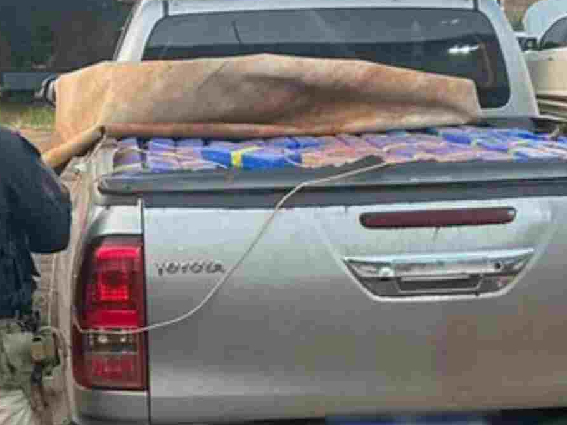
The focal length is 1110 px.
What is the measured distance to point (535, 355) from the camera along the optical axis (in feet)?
9.16

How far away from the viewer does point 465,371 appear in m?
2.79

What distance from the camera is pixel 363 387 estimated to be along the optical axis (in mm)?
2796

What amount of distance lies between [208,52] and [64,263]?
6.18 feet

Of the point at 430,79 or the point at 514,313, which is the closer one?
the point at 514,313

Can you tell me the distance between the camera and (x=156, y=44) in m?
4.87

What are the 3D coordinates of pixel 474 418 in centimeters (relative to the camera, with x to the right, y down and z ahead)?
(49, 54, 287)

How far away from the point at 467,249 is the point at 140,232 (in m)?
0.80

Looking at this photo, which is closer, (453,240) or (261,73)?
(453,240)

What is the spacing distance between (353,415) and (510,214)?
65cm

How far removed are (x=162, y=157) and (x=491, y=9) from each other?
2.03 metres

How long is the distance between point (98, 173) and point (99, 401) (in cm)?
72

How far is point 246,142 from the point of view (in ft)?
13.7

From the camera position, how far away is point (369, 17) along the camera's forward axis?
495cm

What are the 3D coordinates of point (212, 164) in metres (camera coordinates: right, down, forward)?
(-0.22, -0.15, 3.48)

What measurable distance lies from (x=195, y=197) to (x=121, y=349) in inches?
16.5

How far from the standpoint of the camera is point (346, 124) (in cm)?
436

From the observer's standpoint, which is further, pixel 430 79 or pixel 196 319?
pixel 430 79

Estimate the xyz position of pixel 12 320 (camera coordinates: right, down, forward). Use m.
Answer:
(-0.66, 0.26, 2.77)

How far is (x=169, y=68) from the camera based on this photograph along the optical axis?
4.18 metres

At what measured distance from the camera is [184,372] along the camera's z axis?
2776 millimetres
